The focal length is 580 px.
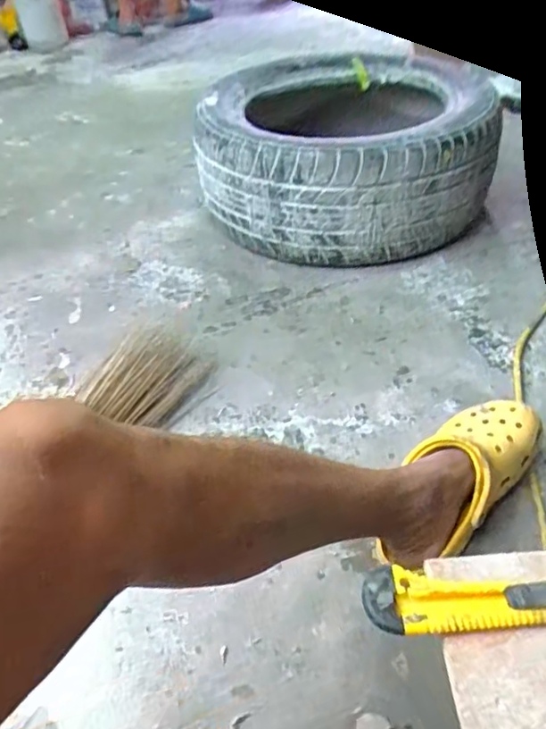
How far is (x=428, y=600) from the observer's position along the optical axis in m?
0.335

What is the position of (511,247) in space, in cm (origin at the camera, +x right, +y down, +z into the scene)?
(47.8, -23.5, 115.4)

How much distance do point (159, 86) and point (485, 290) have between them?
207.6 centimetres

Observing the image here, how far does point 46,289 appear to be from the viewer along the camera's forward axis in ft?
3.831

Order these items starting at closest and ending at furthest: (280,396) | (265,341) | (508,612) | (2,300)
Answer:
1. (508,612)
2. (280,396)
3. (265,341)
4. (2,300)

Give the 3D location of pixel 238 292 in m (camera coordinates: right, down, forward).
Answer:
(-0.065, -0.137, 1.097)

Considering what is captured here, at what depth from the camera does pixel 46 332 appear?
1051mm

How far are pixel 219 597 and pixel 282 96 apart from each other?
1190mm

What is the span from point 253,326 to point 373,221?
0.290m

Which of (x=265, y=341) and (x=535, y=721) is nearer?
(x=535, y=721)

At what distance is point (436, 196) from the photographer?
1053 millimetres

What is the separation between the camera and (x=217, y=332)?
39.57 inches

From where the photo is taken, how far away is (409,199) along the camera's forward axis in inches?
40.67

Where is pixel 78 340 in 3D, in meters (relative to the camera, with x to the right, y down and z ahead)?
(-0.352, -0.043, 1.042)

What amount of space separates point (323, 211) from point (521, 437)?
55.8 cm

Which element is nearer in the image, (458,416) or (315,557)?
(315,557)

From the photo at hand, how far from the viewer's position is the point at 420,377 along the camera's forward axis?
35.18 inches

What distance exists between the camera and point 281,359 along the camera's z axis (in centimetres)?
94.9

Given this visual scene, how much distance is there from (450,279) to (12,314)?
829 mm

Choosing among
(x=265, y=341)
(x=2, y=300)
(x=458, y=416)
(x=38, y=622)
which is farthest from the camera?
(x=2, y=300)

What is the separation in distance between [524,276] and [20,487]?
1.010 meters

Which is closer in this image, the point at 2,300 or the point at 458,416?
the point at 458,416

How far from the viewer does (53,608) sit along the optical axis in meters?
0.281
